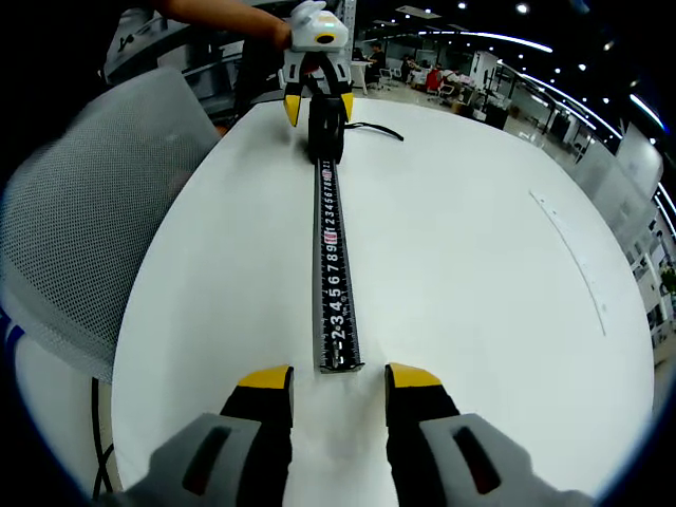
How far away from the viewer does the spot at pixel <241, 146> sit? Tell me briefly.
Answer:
30.9 centimetres.
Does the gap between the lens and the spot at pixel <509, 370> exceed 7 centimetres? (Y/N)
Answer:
Y
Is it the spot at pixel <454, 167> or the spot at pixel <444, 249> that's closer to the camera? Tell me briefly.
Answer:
The spot at pixel <444, 249>, it seems.
